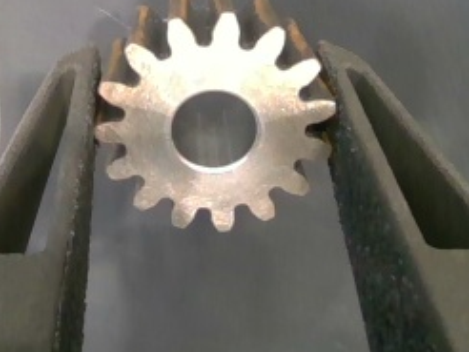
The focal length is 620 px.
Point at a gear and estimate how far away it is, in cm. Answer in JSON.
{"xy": [218, 65], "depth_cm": 10.1}
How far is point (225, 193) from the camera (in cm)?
11.0
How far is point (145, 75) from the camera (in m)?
0.103
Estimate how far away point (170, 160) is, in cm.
10.8
